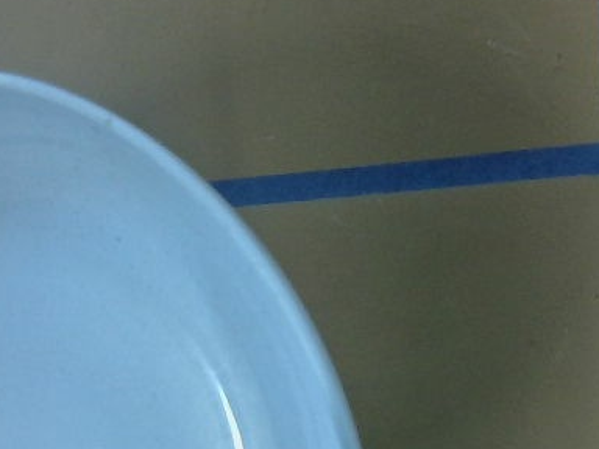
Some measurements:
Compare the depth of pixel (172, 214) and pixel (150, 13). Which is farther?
pixel (150, 13)
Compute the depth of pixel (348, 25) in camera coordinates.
24.6 cm
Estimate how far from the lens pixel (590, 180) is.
23.5 cm
